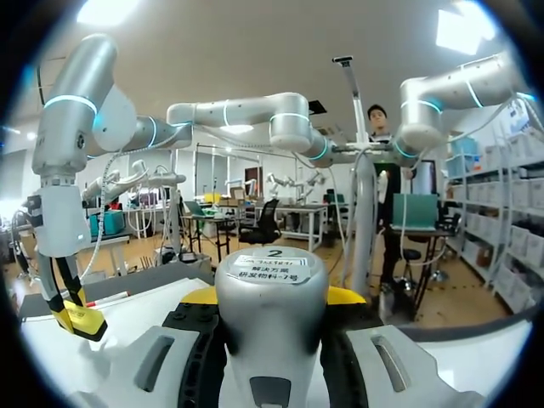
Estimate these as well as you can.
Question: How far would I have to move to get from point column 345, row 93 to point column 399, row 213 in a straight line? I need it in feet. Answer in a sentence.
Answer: The real-world distance between point column 345, row 93 and point column 399, row 213 is approximately 7.5 ft.

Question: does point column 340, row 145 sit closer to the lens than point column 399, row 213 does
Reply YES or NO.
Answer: YES

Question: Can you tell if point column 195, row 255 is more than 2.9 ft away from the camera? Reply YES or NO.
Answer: YES

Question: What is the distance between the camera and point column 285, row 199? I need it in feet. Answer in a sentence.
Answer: Seen from the camera, point column 285, row 199 lies at a depth of 13.4 ft.

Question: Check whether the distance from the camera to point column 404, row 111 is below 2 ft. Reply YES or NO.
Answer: YES

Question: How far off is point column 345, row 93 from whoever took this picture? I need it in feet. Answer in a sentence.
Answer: The camera is separated from point column 345, row 93 by 7.6 ft.

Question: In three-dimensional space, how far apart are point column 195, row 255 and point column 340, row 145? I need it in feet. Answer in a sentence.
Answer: The vector from point column 195, row 255 to point column 340, row 145 has a length of 5.9 ft.

